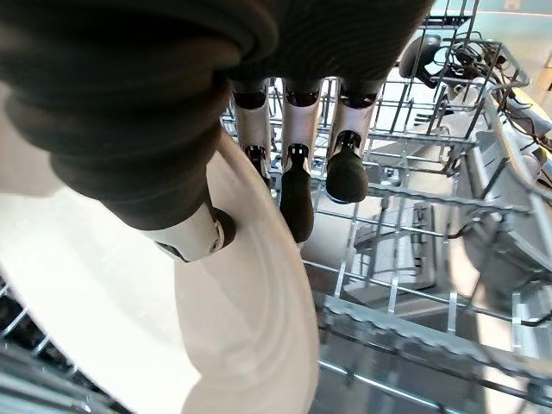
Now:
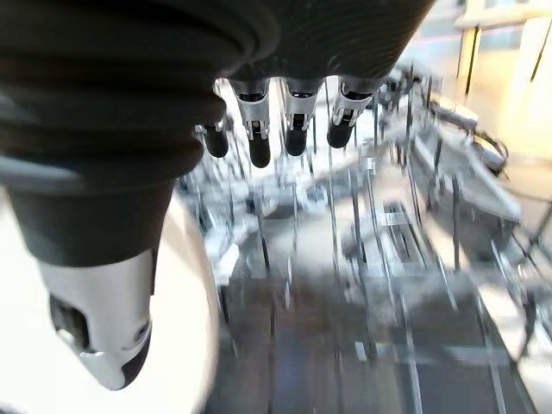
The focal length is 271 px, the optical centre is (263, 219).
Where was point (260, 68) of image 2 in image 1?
on the gripper
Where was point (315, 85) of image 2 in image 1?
on the gripper
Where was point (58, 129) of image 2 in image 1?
on the gripper
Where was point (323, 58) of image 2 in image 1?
on the gripper
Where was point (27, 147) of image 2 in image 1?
on the gripper
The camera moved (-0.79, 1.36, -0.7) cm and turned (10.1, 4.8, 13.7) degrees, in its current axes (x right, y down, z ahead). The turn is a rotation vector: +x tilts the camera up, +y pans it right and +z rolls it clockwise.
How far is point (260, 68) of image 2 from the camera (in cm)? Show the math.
Same point in image 1: it moves with the camera, so can't triangulate
Estimated depth ≈ 8.7 cm
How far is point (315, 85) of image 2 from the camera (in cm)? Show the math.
Same point in image 1: it moves with the camera, so can't triangulate
Estimated depth ≈ 13.6 cm
